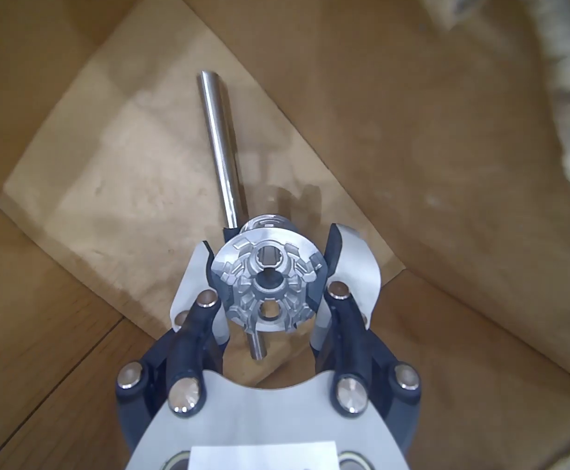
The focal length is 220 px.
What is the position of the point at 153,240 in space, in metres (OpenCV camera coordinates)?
(-0.110, 0.006, 0.184)

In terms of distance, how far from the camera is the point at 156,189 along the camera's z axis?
0.569ft

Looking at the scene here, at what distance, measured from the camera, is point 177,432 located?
0.053m

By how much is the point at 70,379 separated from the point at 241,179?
0.588ft

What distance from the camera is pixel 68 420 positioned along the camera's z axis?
121mm

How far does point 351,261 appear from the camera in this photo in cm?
10.0

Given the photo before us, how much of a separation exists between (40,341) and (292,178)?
0.209m

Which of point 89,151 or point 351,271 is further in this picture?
point 89,151

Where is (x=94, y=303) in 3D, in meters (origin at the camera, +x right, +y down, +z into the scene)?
(-0.162, 0.059, 0.184)

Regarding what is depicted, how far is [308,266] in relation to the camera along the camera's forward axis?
0.102 metres

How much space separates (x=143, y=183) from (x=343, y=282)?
167 mm

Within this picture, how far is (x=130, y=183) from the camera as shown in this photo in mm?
170

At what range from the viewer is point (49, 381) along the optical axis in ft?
0.413

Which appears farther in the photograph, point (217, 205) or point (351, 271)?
point (217, 205)

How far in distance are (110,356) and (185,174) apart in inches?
6.01

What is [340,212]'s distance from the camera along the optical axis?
193mm

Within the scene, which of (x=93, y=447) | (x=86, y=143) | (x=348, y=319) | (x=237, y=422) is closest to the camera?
(x=237, y=422)

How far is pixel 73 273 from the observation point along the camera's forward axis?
0.183 m

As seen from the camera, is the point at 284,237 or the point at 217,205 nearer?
the point at 284,237

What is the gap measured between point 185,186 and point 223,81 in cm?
8.3

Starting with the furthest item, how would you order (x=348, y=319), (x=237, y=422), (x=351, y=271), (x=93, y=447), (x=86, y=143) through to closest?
(x=86, y=143) > (x=93, y=447) > (x=351, y=271) > (x=348, y=319) > (x=237, y=422)

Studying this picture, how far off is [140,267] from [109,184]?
0.235 feet

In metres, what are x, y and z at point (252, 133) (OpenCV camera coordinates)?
(-0.025, -0.077, 0.169)
